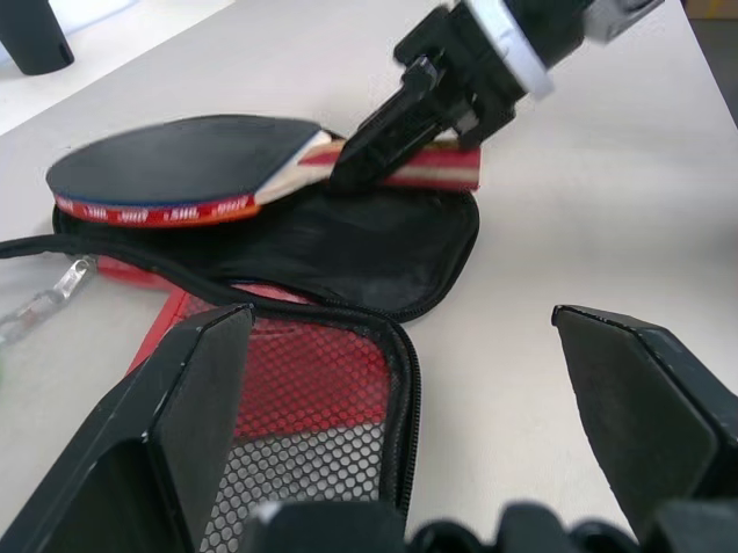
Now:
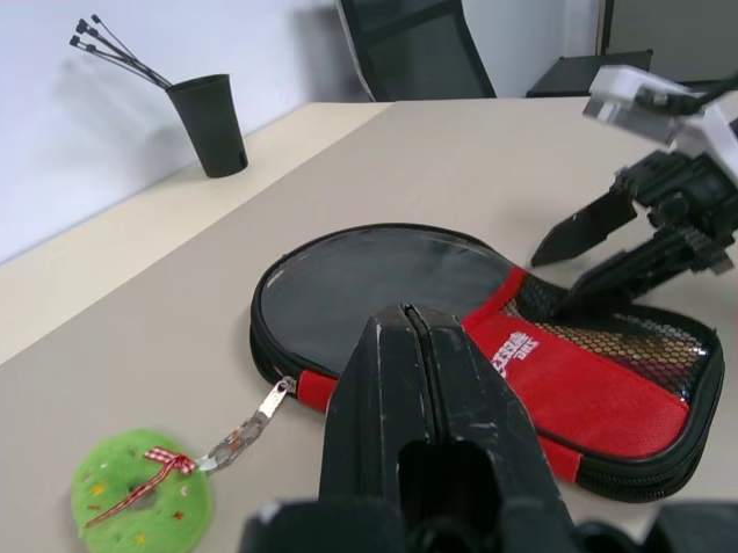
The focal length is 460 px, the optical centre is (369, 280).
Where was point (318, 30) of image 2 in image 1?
out of view
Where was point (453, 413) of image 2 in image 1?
on the gripper
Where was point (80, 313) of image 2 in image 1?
out of view
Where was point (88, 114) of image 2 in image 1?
out of view
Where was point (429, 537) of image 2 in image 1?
on the gripper
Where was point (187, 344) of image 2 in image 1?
out of view
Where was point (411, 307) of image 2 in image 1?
on the gripper
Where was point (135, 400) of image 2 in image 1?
out of view
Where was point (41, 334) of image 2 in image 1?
out of view
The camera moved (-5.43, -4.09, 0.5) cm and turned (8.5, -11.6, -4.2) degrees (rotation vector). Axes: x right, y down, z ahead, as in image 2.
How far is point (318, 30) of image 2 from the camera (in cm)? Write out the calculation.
In image 1: out of view, so can't triangulate
Depth by eye ~ 87.7 cm
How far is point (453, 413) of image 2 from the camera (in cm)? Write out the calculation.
In image 1: it moves with the camera, so can't triangulate
Depth by eye ~ 6.4 cm
